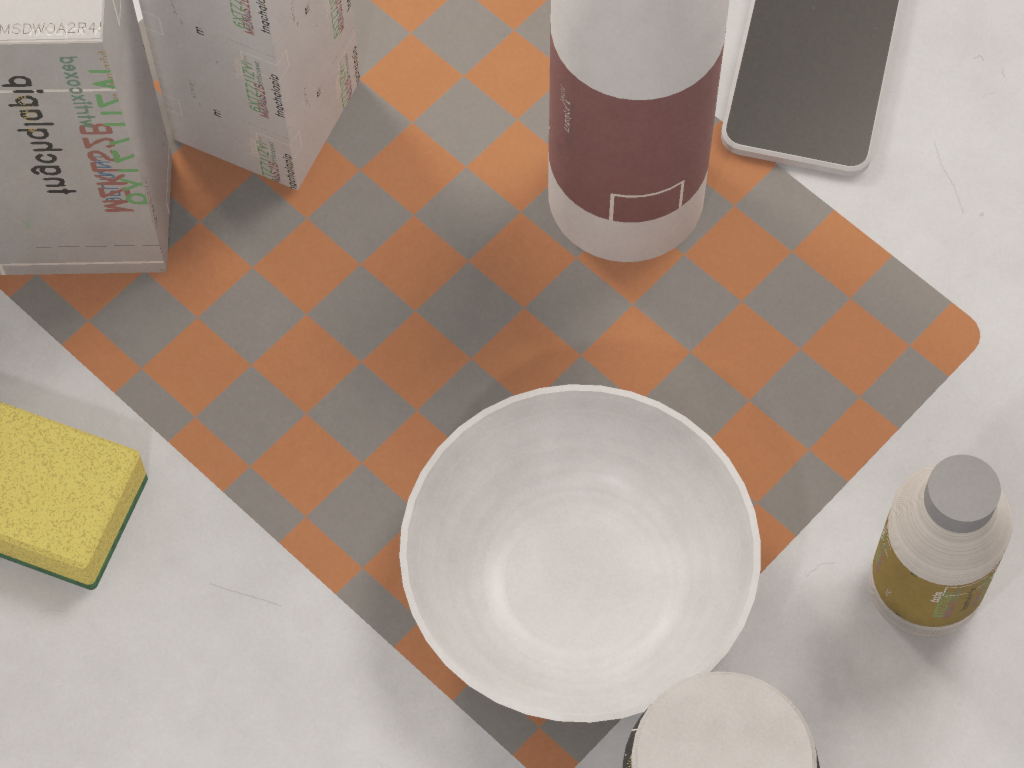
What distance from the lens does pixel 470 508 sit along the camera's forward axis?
1166 mm

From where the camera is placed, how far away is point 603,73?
3.564 feet

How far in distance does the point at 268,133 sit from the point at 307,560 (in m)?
0.20

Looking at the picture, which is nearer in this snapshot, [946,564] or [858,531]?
[946,564]

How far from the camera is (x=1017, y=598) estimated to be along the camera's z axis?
1.16 m

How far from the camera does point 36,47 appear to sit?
41.36 inches

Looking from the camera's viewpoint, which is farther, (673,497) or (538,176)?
(538,176)

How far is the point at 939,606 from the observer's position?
44.01 inches

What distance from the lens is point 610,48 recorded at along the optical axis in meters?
1.07

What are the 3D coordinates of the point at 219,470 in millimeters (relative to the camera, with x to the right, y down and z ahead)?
(-135, 40, 1191)

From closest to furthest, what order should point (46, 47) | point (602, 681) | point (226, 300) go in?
point (46, 47) → point (602, 681) → point (226, 300)

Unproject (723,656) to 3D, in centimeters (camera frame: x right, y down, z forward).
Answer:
(9.1, 11.7, 110.7)

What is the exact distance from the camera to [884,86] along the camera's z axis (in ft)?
4.16

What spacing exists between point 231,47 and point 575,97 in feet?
0.52

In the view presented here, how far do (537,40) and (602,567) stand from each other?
0.932 feet

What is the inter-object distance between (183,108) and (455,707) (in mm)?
317

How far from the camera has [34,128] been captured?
110.9cm
